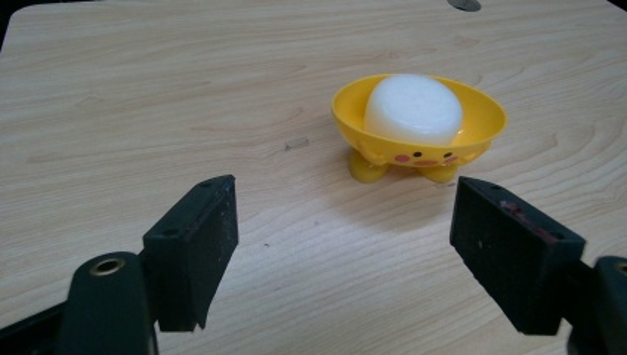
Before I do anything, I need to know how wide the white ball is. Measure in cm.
6.2 cm

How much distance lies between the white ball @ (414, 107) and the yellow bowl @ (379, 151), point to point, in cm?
3.8 cm

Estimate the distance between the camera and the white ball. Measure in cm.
21.4 cm

